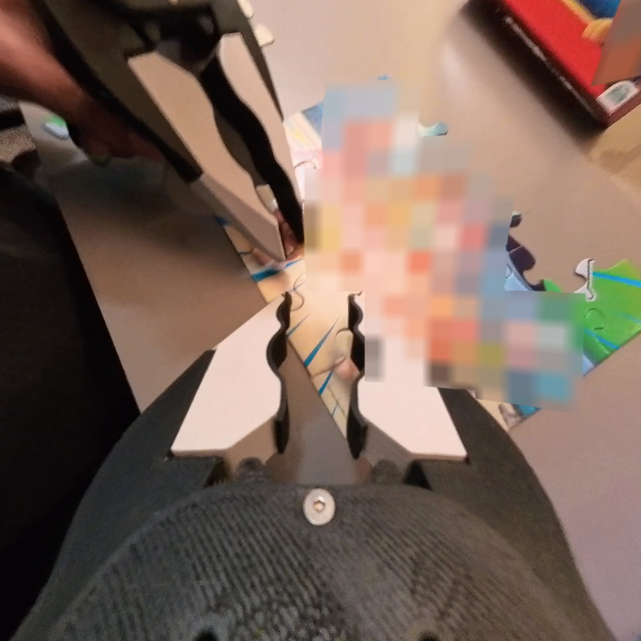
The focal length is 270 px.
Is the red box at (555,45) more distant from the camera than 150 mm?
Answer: yes
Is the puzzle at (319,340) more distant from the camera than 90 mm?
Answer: yes
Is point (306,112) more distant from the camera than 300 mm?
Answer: no
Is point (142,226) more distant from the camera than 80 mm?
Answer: yes
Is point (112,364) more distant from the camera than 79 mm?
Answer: yes
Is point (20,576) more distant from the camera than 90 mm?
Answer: yes
